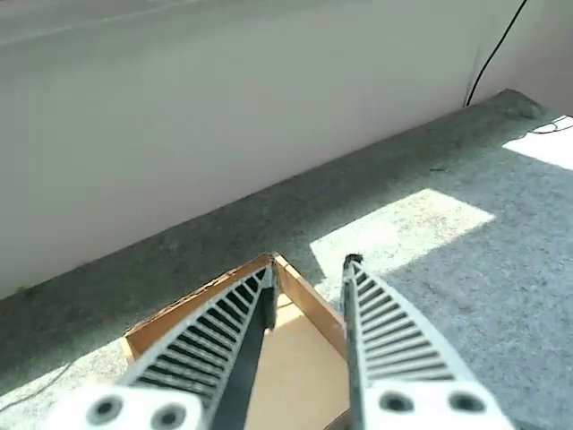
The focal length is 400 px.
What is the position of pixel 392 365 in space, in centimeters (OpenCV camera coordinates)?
(2.3, 3.2, 8.6)

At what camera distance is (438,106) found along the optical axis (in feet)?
1.999

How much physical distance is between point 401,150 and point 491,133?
5.21 inches

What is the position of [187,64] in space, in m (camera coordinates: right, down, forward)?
(-0.096, -0.145, 0.393)

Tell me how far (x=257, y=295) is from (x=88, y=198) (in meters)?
0.356

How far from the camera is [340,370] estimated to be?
0.332 meters

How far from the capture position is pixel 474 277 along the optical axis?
1.280 ft

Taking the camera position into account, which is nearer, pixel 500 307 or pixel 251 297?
pixel 251 297

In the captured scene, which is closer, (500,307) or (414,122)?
(500,307)

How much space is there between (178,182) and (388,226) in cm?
24.1

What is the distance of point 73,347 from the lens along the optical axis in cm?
37.4

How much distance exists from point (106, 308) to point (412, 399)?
0.391m

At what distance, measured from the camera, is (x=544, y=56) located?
0.678 metres

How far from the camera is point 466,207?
0.465m

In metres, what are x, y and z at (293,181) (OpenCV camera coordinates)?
(0.009, -0.044, 0.529)

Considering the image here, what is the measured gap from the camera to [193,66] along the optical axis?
1.303 ft

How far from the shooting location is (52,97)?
0.350 m

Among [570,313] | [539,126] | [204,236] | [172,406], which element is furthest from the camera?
[539,126]

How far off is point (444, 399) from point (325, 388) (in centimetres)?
26.8

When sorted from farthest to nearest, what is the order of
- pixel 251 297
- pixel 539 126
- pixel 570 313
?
pixel 539 126
pixel 570 313
pixel 251 297

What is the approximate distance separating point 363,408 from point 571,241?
436mm

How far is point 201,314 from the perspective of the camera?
10.8 cm

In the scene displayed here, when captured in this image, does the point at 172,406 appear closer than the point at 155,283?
Yes
